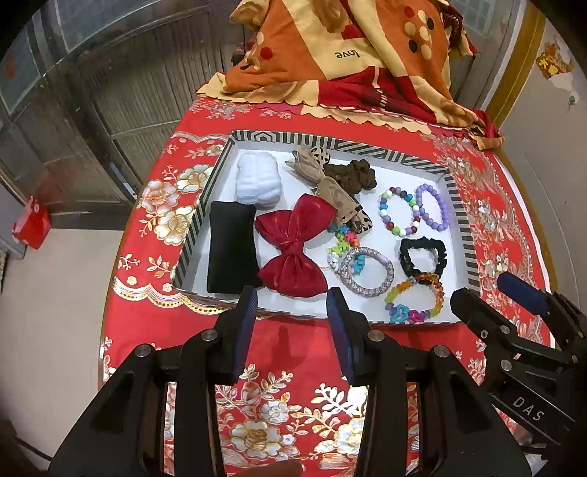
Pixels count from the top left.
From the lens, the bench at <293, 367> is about nineteen centimetres away.
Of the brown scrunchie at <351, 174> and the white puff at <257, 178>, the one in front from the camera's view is the white puff.
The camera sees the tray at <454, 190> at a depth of twenty-six centimetres.
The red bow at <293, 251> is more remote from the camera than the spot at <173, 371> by sixteen centimetres.
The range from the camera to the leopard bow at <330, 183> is twenty-five centimetres.
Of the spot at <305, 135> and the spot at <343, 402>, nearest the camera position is the spot at <343, 402>.
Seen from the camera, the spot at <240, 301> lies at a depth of ten centimetres.
